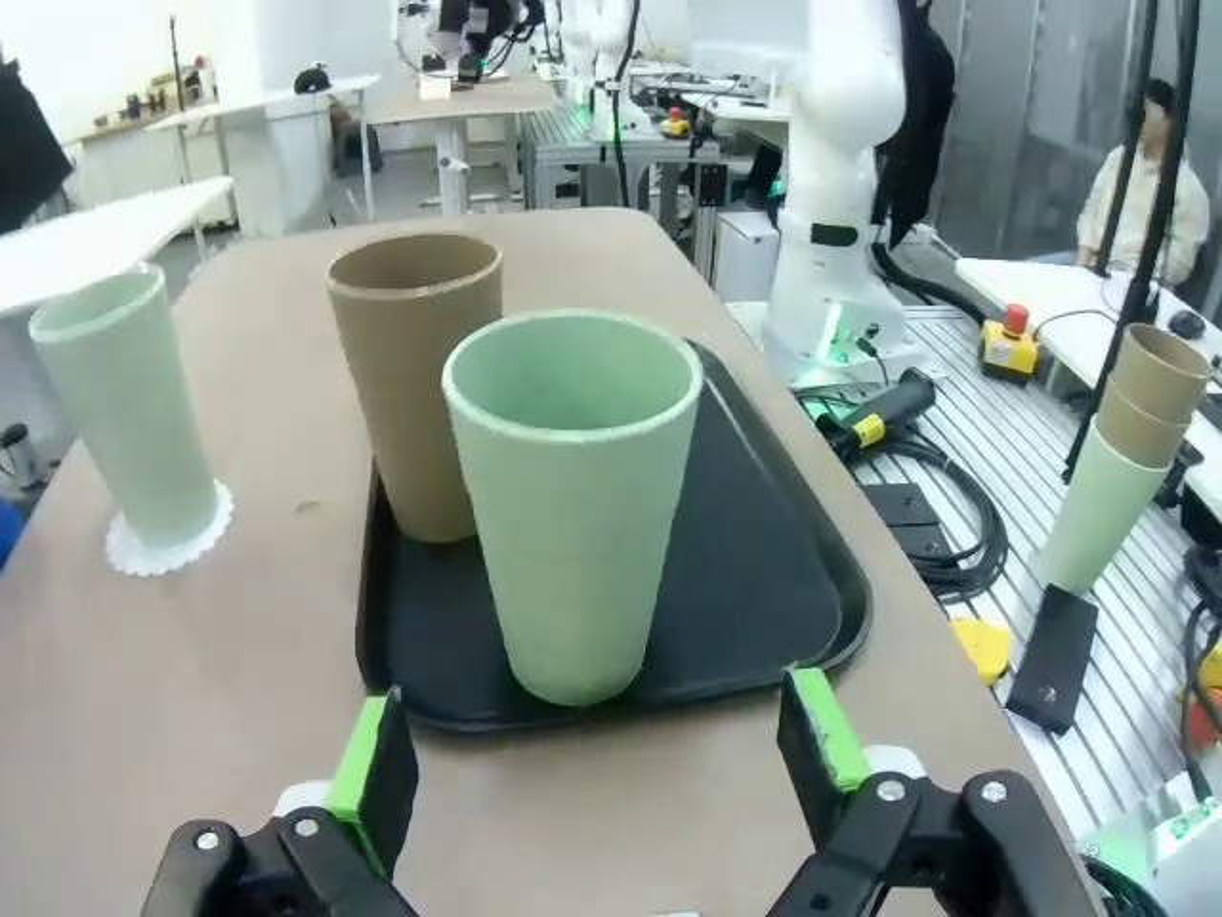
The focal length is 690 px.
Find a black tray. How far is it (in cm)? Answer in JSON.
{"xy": [766, 593], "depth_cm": 35.4}
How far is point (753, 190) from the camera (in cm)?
236.8
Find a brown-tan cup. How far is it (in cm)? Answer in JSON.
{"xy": [409, 295], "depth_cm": 27.3}
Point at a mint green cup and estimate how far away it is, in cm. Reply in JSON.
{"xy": [104, 339], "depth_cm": 27.5}
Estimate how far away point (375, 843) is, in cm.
10.0
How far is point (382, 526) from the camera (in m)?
0.376
